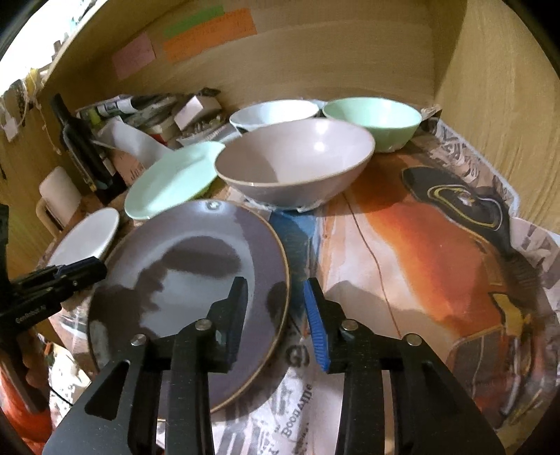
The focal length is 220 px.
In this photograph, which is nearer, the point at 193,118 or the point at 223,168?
the point at 223,168

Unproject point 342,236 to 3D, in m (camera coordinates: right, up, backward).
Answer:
(0.056, -0.004, -0.171)

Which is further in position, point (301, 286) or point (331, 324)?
point (301, 286)

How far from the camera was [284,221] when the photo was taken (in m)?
0.20

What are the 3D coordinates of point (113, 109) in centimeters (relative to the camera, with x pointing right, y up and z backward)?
(-32.4, 24.8, -29.1)

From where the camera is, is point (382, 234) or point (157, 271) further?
point (157, 271)

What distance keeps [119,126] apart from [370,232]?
0.47 metres

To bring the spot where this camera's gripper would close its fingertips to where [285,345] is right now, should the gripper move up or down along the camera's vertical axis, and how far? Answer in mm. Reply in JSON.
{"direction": "down", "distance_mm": 32}

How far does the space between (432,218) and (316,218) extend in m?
0.11

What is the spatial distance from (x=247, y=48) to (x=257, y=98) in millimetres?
110

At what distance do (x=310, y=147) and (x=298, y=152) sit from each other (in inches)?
0.67

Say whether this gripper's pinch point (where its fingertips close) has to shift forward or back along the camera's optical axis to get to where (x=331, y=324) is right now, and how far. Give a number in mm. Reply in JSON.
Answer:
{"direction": "back", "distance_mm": 51}

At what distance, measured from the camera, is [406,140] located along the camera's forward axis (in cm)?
22.5

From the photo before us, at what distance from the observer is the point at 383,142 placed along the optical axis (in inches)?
8.92

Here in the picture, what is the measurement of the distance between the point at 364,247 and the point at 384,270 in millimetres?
27

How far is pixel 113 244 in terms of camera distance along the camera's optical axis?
0.794 ft

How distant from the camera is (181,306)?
5.92 inches

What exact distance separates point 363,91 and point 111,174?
519mm

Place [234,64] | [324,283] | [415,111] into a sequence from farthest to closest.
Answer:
[234,64] > [415,111] > [324,283]

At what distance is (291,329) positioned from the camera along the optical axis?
0.405 feet

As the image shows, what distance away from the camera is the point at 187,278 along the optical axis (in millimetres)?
167

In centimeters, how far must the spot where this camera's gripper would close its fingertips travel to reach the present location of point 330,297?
3.7

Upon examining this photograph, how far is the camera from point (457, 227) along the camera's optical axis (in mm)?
140

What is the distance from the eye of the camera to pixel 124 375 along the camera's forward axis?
48 millimetres

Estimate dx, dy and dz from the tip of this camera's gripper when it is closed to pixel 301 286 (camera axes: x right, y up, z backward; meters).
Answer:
(0.018, -0.001, -0.017)

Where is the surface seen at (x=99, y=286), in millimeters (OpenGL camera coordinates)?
(-181, -56, -164)

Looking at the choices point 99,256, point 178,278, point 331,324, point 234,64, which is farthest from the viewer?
point 234,64
